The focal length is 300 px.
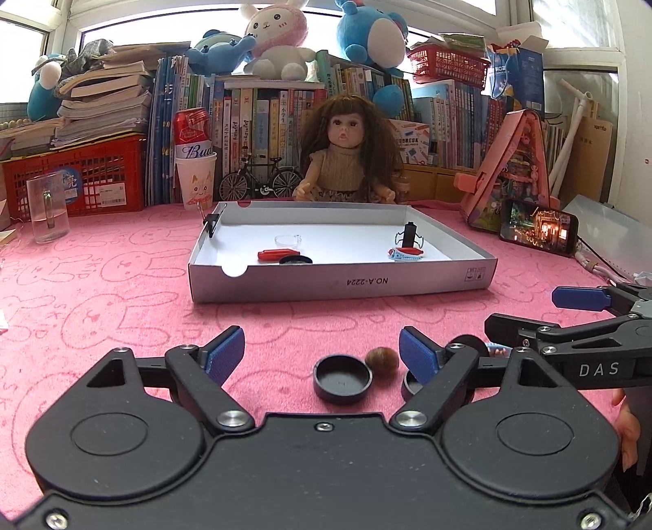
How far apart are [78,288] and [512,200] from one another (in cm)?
64.4

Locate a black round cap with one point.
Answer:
(342, 378)

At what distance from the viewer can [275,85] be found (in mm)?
539

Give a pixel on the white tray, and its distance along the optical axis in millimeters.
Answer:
(338, 281), 251 millimeters

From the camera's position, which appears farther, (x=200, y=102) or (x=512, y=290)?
(x=200, y=102)

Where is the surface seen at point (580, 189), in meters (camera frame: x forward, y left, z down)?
(0.614, -0.726, -0.191)

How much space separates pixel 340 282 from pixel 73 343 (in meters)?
0.224

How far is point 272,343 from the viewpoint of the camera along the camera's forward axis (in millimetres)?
202

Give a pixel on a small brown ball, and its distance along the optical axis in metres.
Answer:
(381, 360), 0.171 metres

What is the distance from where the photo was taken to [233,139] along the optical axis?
1.844 ft

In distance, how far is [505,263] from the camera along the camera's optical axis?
374 millimetres

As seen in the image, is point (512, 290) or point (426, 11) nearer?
point (512, 290)

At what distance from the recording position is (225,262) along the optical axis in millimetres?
305

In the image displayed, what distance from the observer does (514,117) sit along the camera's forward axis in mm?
452

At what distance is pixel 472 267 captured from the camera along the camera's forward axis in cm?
28.0

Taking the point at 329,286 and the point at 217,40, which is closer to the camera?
the point at 329,286

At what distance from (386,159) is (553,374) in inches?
19.89

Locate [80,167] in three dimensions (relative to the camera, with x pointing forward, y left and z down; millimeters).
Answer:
(435, 477, -176)

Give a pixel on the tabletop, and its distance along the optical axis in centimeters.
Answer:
(102, 285), 24.1 centimeters

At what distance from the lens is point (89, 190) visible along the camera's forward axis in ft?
1.505

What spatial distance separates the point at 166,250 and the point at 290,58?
0.495 m
